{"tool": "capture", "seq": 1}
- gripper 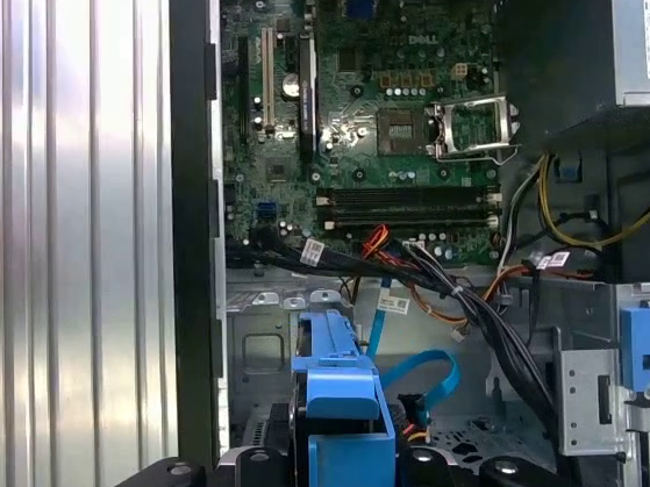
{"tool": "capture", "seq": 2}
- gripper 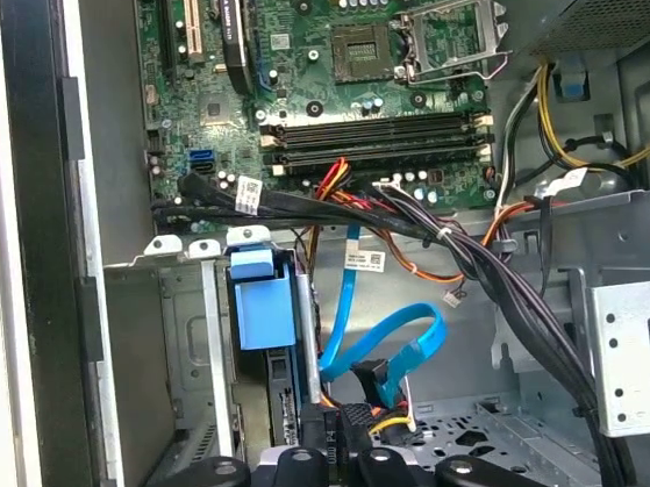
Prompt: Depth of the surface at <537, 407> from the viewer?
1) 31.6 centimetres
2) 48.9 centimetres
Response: 1)

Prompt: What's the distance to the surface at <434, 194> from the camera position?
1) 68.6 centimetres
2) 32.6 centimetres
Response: 2)

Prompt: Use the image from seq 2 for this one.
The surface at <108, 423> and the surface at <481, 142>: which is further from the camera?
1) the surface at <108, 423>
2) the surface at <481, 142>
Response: 2)

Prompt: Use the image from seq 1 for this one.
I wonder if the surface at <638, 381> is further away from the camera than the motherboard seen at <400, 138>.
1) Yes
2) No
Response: 2)

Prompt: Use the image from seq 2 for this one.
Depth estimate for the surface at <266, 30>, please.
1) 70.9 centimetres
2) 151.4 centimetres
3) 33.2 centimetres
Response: 3)

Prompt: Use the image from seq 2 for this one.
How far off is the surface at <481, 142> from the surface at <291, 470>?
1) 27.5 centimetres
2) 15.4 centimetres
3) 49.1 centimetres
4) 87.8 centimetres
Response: 1)

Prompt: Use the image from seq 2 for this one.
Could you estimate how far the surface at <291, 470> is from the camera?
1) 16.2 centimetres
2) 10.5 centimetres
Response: 2)

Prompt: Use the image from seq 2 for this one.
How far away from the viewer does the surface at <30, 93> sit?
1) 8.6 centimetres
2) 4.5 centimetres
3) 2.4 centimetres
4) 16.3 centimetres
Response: 4)

